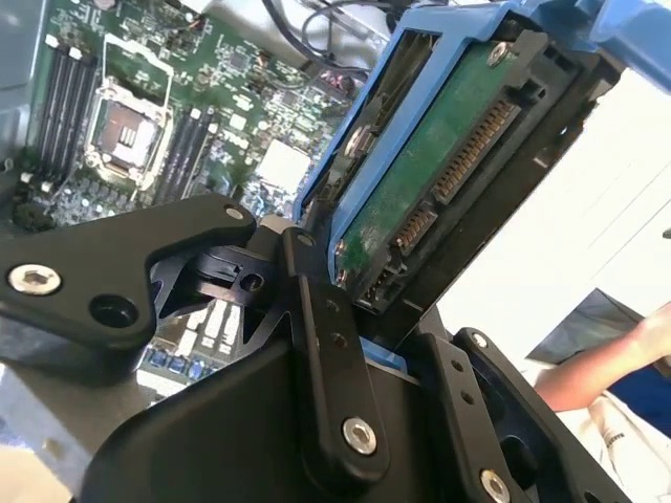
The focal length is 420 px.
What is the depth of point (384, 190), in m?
0.115
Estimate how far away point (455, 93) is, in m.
0.100
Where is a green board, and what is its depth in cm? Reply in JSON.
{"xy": [464, 99], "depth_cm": 9.6}
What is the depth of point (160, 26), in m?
0.389
